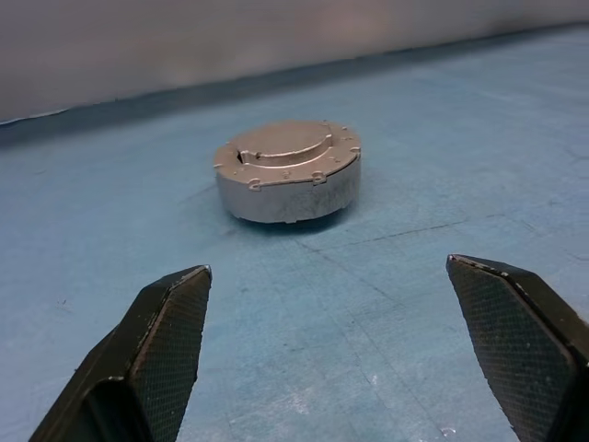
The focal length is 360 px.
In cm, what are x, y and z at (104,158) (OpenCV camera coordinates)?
(-18.9, -6.7, 35.5)

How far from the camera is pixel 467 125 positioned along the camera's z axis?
343 millimetres

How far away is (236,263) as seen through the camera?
0.205 m

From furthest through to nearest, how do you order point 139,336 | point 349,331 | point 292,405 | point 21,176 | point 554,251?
point 21,176 → point 554,251 → point 349,331 → point 292,405 → point 139,336

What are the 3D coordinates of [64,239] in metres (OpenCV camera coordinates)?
(-0.155, 0.009, 0.241)

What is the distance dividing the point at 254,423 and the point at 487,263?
0.321 ft

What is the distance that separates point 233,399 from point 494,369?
0.096 meters

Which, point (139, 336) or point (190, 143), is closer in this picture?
point (139, 336)

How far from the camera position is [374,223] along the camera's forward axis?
225 mm

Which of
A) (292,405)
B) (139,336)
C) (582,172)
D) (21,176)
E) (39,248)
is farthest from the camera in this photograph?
(21,176)

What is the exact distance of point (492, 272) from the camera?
83mm

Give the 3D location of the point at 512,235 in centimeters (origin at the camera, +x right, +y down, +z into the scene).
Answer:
(12.4, 0.5, 20.6)

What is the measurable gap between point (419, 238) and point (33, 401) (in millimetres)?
200

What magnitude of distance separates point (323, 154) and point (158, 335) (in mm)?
173

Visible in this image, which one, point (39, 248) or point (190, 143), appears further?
point (190, 143)

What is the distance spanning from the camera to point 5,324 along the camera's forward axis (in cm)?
18.1

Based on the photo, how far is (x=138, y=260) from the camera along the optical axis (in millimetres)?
214

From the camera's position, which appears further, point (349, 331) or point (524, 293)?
point (349, 331)

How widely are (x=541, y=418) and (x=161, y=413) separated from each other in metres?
0.073

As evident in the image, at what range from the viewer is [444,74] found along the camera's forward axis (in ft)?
1.625

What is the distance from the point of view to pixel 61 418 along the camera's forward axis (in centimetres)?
5.5

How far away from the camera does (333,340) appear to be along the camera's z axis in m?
0.158

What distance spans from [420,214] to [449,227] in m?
0.021
